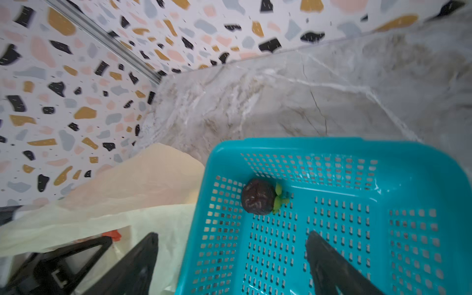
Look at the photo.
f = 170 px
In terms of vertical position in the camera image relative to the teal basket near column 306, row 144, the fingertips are further down.
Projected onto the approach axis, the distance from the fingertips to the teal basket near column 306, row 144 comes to 111 mm.
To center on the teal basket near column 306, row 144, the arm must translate right.
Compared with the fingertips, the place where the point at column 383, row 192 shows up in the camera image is higher.
